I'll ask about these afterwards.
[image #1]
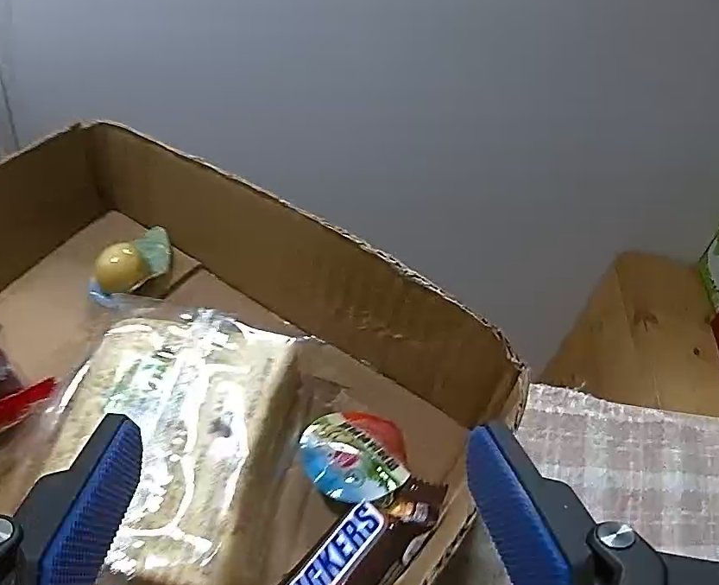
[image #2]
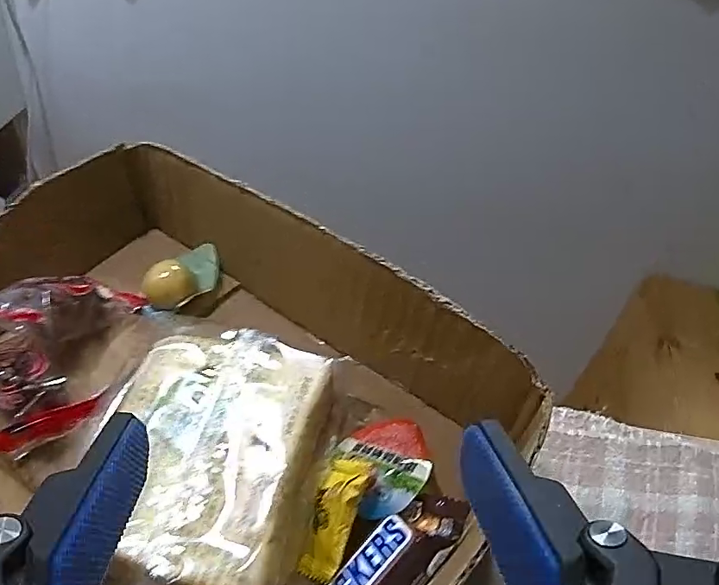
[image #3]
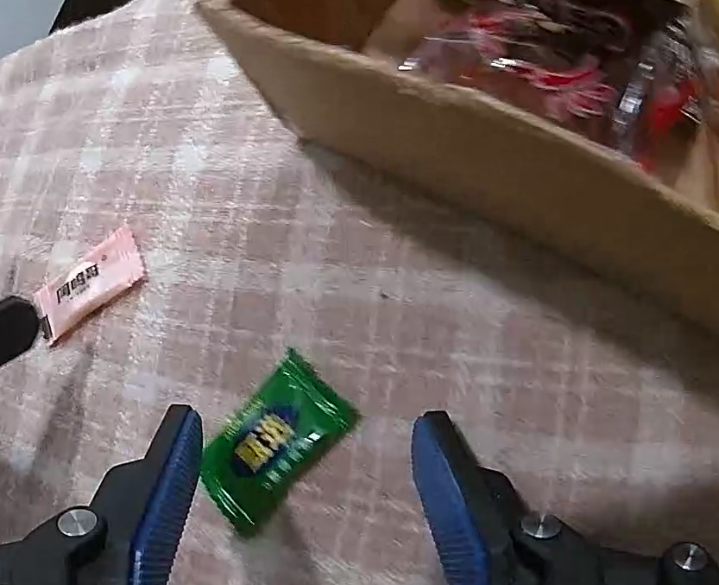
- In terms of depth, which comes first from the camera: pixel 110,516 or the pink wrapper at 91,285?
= pixel 110,516
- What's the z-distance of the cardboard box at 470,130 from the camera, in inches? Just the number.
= 3.3
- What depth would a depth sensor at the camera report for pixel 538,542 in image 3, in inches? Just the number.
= 2.8
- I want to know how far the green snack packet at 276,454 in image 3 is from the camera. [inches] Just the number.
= 5.1
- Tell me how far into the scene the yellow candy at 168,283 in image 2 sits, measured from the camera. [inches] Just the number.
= 10.1
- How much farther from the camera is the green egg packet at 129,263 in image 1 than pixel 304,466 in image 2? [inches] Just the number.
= 2.0
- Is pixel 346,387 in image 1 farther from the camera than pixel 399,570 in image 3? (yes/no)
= yes
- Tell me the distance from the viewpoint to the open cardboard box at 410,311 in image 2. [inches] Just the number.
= 8.8
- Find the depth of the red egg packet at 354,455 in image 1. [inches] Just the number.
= 7.4
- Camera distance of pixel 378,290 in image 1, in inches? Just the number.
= 8.4
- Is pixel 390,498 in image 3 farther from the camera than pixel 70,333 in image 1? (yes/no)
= no
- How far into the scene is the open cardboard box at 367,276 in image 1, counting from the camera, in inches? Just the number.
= 8.4
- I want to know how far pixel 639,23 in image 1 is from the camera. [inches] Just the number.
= 18.5
